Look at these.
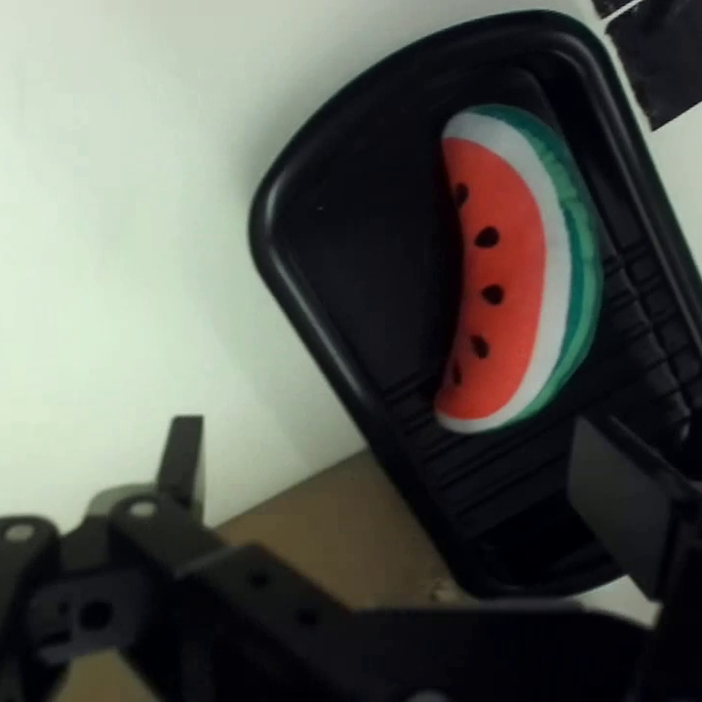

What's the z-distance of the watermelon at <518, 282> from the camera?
10.9 inches
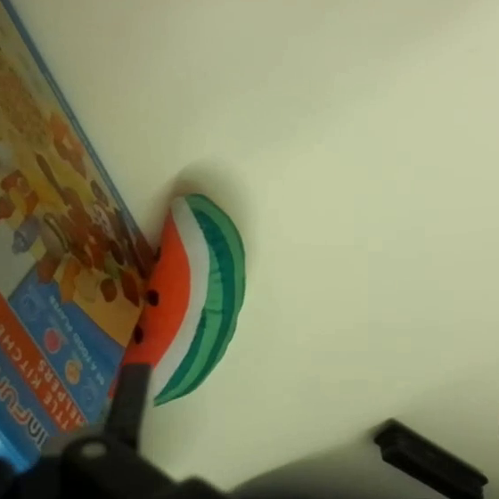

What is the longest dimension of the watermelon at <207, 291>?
4.2 inches
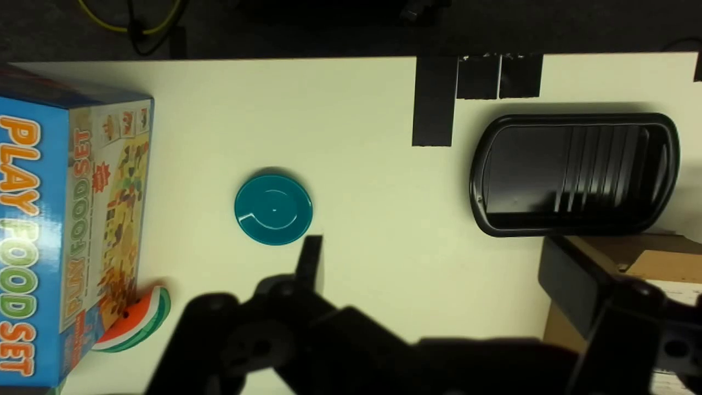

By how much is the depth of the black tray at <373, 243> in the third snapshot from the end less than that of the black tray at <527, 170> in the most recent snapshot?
8.3 inches
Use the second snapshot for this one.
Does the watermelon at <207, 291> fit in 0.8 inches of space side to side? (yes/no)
no
